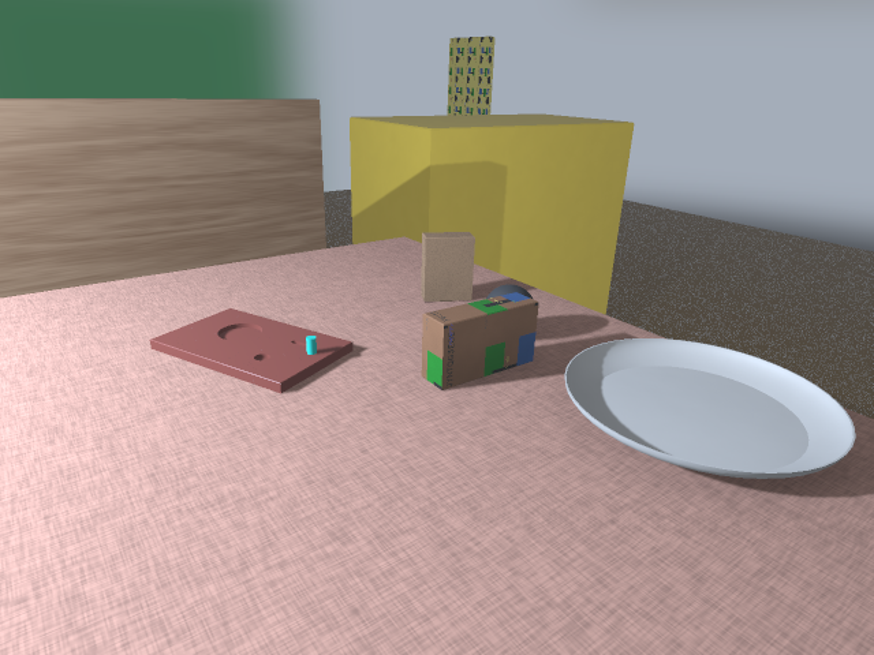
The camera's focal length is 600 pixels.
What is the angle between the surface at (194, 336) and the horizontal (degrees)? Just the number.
0

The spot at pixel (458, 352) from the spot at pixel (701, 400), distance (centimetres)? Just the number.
17

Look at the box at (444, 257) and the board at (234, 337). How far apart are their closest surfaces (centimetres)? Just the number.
13

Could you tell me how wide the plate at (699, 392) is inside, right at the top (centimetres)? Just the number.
17

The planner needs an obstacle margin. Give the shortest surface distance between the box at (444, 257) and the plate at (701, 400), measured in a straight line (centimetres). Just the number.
17

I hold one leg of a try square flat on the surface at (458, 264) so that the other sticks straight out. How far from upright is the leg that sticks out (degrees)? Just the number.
90

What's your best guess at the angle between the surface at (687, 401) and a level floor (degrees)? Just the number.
0

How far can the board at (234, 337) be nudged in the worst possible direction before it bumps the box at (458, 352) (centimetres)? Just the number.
7

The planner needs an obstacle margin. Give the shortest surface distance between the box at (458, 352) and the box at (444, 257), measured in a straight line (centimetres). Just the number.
12

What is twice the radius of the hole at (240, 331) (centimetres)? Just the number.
4

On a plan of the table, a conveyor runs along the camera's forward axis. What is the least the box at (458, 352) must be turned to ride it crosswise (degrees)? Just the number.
35

